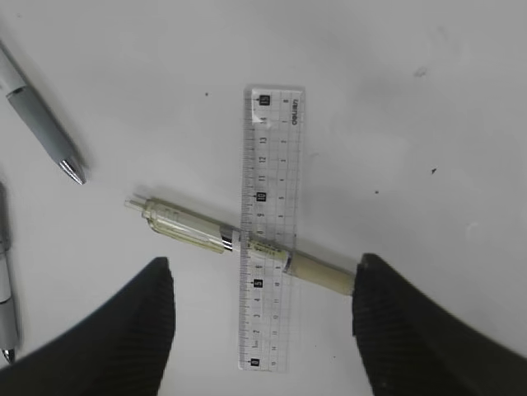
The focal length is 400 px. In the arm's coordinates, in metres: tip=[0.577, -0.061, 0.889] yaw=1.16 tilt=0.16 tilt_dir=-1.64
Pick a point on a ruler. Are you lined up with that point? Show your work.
Ruler: at (273, 124)
Where the gripper would land: (287, 144)
Error right in the image ≈ -0.008 m
Error up in the image ≈ 0.010 m
Image right, in the arm's axes = (cos(yaw), sin(yaw)) = (cos(1.16), sin(1.16)) = (0.399, 0.917)
Image up, in the arm's axes = (-sin(yaw), cos(yaw)) = (-0.917, 0.399)
Move = error right · image right + error up · image up = -0.008 · (0.399, 0.917) + 0.010 · (-0.917, 0.399) = (-0.012, -0.003) m
Goal = tip + move = (0.577, -0.061) + (-0.012, -0.003) = (0.565, -0.064) m
Length of the move = √((-0.012)² + (-0.003)²) = 0.012 m
Lined up (within 0.02 m)? 0.012 < 0.02, so yes
